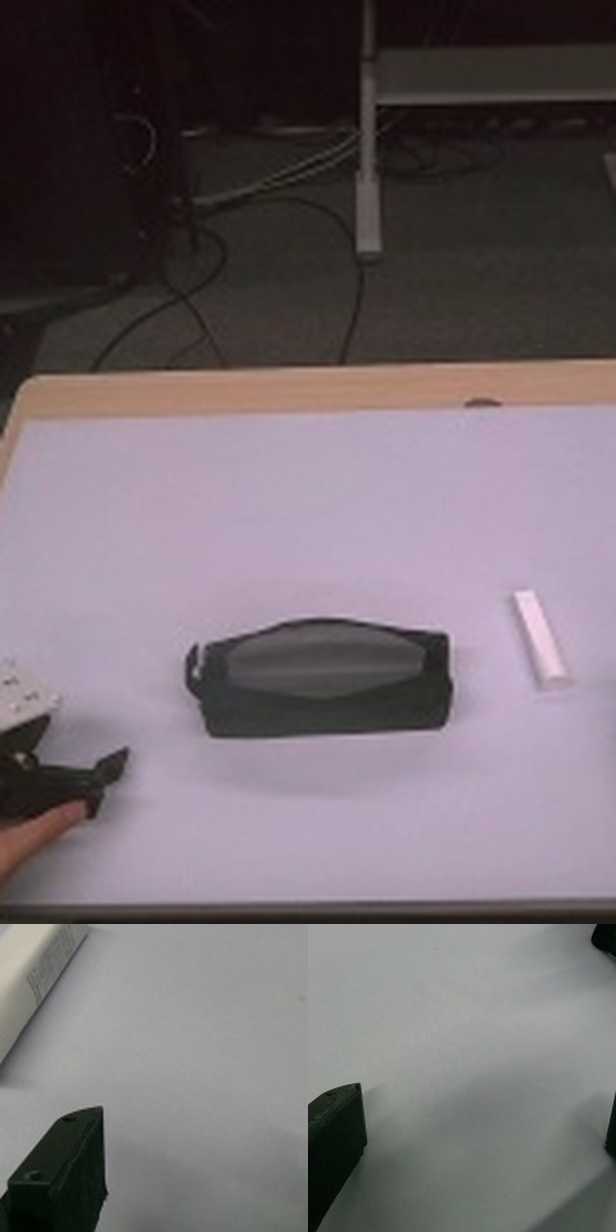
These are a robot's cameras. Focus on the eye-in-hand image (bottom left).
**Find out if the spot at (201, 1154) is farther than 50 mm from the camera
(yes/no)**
Yes.

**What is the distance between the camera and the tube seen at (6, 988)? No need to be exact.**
Looks like 147 mm.

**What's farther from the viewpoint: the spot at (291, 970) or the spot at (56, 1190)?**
The spot at (291, 970) is farther.

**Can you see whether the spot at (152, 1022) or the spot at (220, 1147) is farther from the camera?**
The spot at (152, 1022) is farther.

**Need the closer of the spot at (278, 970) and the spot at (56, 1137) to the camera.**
Looks like the spot at (56, 1137).

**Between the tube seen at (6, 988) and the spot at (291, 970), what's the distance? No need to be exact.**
roughly 113 mm

